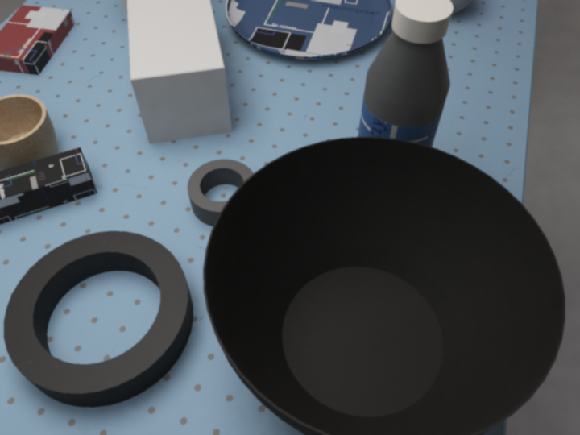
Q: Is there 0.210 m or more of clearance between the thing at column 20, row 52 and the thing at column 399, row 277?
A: yes
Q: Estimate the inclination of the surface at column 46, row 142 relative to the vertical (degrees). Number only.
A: 3
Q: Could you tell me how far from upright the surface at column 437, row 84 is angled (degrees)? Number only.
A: 21
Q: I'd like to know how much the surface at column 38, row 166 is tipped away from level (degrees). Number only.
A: 0
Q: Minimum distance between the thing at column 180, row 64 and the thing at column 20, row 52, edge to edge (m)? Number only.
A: 0.076
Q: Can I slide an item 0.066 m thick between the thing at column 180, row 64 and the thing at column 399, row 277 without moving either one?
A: yes
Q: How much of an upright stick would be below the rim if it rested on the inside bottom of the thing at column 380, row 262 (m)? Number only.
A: 0.086
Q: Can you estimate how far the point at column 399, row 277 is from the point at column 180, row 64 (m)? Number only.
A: 0.222
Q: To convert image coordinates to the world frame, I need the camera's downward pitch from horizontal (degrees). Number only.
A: 53
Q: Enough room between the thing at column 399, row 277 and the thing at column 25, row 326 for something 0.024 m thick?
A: yes
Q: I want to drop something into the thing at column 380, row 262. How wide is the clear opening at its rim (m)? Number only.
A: 0.175
